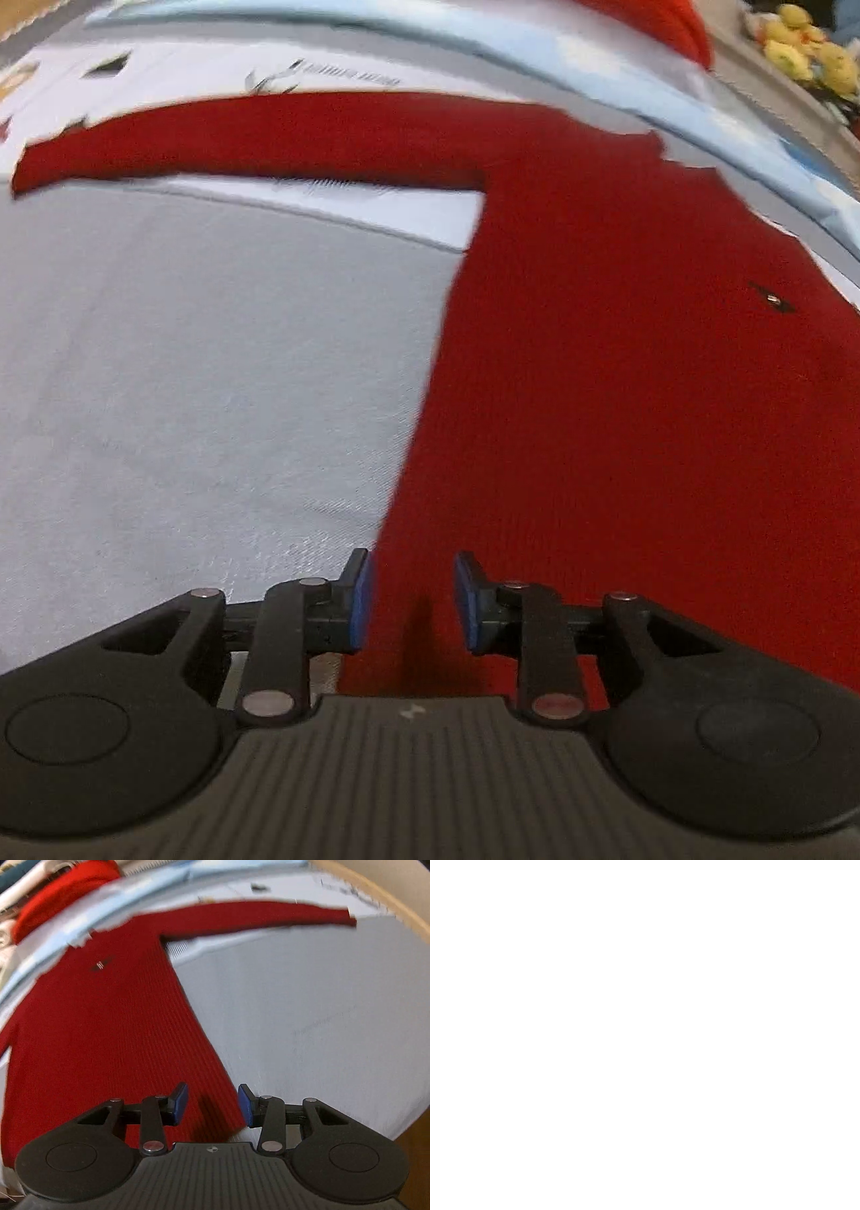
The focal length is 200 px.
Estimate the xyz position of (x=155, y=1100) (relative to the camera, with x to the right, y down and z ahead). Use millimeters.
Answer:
(-28, 29, 94)

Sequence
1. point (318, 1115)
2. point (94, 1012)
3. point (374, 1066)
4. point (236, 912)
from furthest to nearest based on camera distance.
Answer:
point (236, 912) → point (94, 1012) → point (374, 1066) → point (318, 1115)

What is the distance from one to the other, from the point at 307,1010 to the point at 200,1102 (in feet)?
0.55

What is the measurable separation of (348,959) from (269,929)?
0.15 m

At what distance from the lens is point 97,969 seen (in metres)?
0.34

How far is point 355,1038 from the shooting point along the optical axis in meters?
0.20

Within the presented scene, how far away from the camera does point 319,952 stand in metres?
0.27

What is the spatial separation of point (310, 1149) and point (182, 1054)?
19.0 centimetres

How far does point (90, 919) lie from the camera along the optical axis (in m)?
0.53

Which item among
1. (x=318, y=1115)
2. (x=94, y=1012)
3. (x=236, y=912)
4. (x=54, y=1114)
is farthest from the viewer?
(x=236, y=912)

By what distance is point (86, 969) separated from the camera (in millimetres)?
357

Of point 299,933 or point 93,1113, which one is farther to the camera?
point 299,933

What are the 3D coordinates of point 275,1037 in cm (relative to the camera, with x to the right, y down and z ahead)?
(7.1, -0.4, 22.3)

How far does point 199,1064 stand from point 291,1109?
14.4 centimetres

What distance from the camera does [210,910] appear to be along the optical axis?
0.37m

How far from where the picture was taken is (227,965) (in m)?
0.29

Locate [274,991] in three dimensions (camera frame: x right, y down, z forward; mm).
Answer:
(80, -64, 252)

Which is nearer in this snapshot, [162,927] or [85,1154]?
[85,1154]

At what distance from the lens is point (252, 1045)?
0.22m

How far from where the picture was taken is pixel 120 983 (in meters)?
0.30

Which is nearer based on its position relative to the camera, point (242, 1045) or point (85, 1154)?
point (85, 1154)

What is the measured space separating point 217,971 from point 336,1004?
0.581ft

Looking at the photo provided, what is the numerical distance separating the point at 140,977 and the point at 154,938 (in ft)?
0.35
